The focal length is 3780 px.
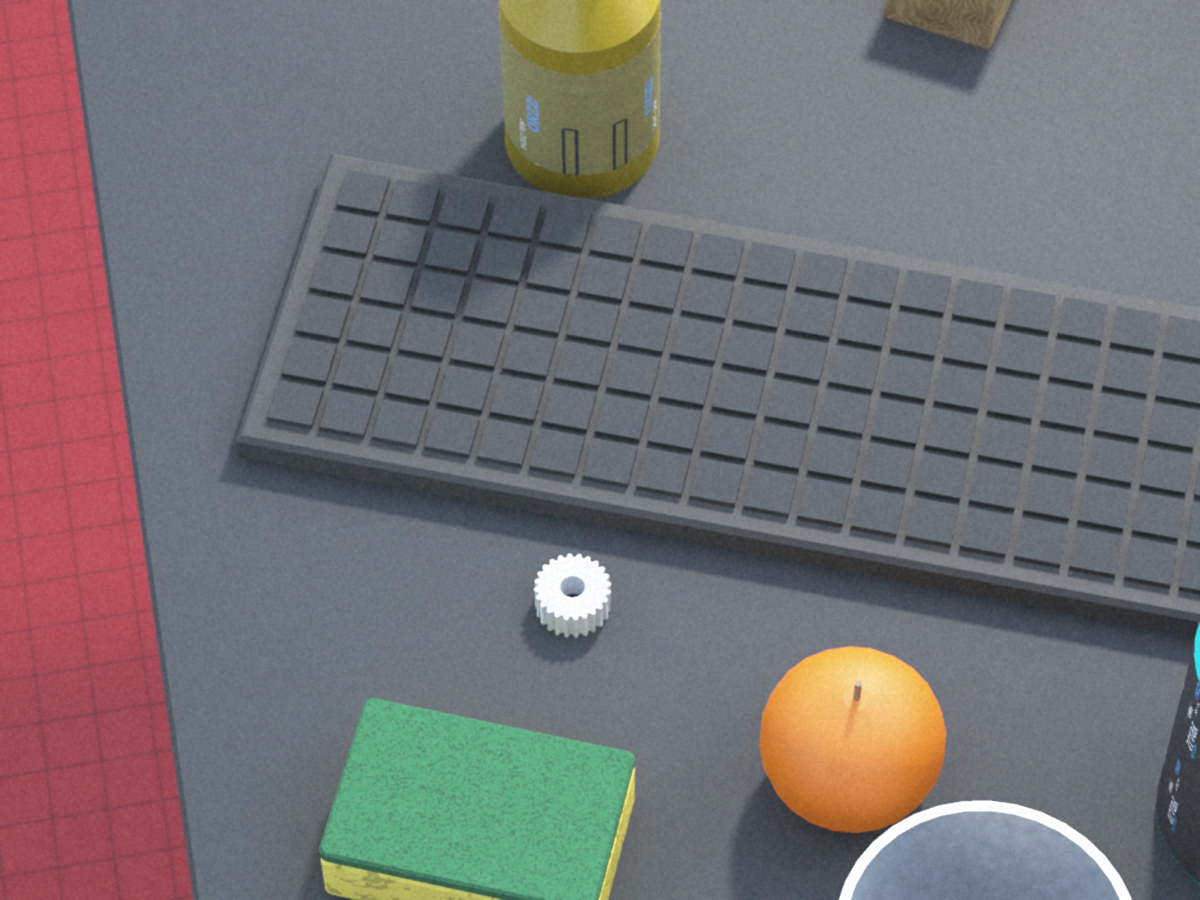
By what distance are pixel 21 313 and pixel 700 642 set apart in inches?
51.36

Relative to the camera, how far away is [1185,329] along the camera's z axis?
4.421 feet

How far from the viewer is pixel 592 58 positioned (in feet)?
4.370

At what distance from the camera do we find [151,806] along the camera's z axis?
7.625 ft

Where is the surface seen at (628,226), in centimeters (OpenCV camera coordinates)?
(1.0, -8.1, 137.4)

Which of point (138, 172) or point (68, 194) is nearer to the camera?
point (138, 172)

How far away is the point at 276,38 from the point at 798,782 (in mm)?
391

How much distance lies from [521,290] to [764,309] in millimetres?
88

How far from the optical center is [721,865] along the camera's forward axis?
125.3cm

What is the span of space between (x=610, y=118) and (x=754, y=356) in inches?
4.04

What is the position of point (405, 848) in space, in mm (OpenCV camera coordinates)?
(-63, 129, 1223)

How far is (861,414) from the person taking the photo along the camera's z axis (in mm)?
1329

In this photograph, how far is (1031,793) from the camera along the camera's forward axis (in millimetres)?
1267

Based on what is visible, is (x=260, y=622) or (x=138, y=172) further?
(x=138, y=172)

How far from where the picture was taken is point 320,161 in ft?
4.632

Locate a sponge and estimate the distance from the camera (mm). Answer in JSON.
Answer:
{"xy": [473, 811], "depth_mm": 1230}

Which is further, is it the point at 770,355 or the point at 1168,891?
the point at 770,355

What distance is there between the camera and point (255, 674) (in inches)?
50.94
